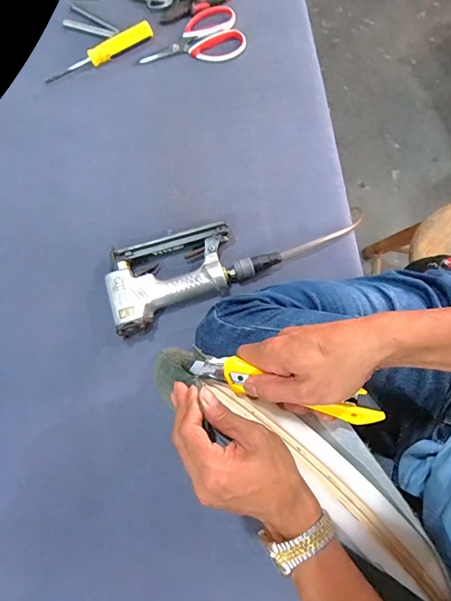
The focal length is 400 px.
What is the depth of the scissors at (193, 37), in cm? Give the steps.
Edges: (140, 59), (239, 56)
True size parallel to the image plane ≈ 16.5 cm
Size in the image = √((239 − 140)² + (59 − 56)²) = 99 px
Depth = focal length × true size / size in the image = 400 × 16.5 / 99 = 66.7 cm
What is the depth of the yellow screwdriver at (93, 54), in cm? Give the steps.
Edges: (46, 83), (150, 26)
True size parallel to the image plane ≈ 19.7 cm
Size in the image = √((150 − 46)² + (83 − 26)²) = 119 px
Depth = focal length × true size / size in the image = 400 × 19.7 / 119 = 66.2 cm
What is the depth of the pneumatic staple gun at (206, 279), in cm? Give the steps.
Edges: (115, 327), (280, 253)
True size parallel to the image plane ≈ 26.5 cm
Size in the image = √((280 − 115)² + (327 − 253)²) = 181 px
Depth = focal length × true size / size in the image = 400 × 26.5 / 181 = 58.6 cm
